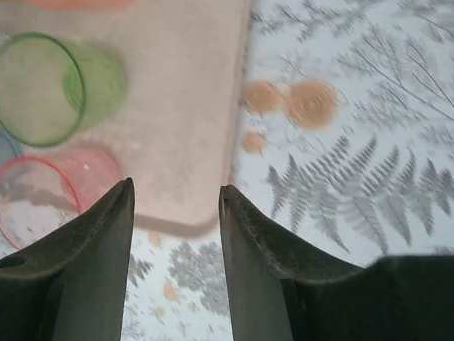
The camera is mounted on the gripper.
Operator: How far should the end effector advance along its axis to be level with the tray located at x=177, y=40 in inches? Round it.
Robot: About 8 inches
Operator: Is the tool tip left of the green translucent plastic tumbler located at x=55, y=87? True or false?
Robot: False
Operator: In gripper-forward terms, how far away is the green translucent plastic tumbler located at x=55, y=87 from the tips in inches? Round it.
Robot: About 7 inches
